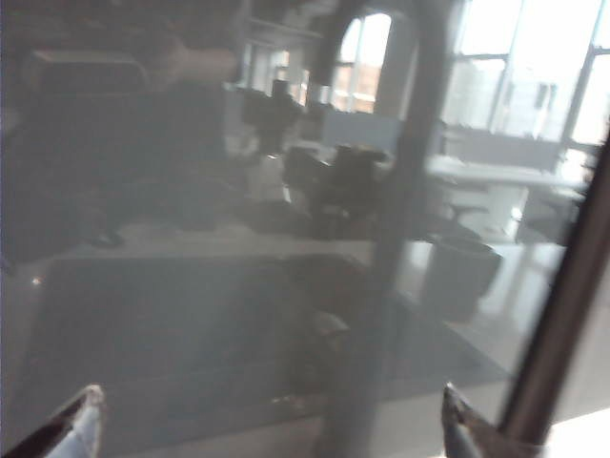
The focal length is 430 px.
Is the spot at (168,281) farther from the camera than the spot at (330,427), or is it the other way around?
A) the spot at (330,427) B) the spot at (168,281)
A)
Could you tell me how far apart the spot at (193,235) and the spot at (168,281) really are?
A) 0.5 centimeters B) 2.5 centimeters C) 1.5 centimeters D) 0.9 centimeters
B)
Say which is more distant from the camera: the spot at (263,396) or the spot at (294,114).
A) the spot at (294,114) B) the spot at (263,396)
B)
